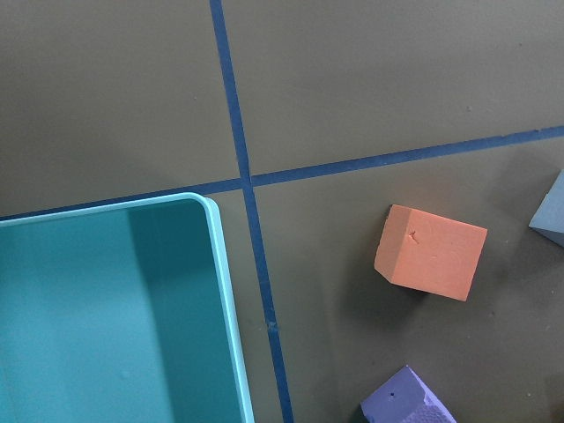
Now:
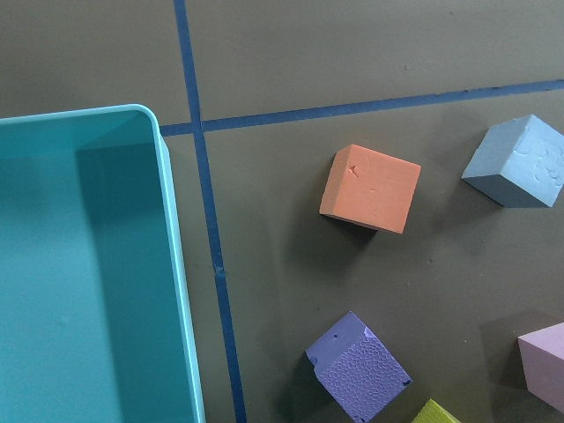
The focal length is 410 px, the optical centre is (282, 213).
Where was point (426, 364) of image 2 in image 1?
[485, 417]
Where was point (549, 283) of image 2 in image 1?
out of view
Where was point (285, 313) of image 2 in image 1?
[339, 367]
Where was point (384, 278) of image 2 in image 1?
[443, 332]
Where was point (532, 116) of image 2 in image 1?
out of view
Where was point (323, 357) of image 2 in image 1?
[381, 418]
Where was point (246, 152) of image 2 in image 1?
[297, 205]
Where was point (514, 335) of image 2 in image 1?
out of view
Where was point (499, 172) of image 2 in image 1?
out of view
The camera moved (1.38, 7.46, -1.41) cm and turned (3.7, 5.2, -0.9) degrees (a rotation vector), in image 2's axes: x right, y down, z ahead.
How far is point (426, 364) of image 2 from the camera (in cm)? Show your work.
In image 1: (485, 417)
Lens distortion: small
Corrected for the turn = (485, 417) rotated by (-3.7, -5.2, 0.9) degrees = (443, 445)
Disparity in y = 445 - 364 = 81 px
Pixels from centre = 445 - 213 = 232 px
Depth = (focal length * move down - pixels from centre * move ahead) / disparity = (410 * 7.46 - 232 * (-1.41)) / 81 = (3058.6 - (-327.12)) / 81 = 3385.72 / 81 = 41.8 cm
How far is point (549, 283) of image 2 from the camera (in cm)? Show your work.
In image 1: out of view, so can't triangulate
Depth ≈ 42.4 cm
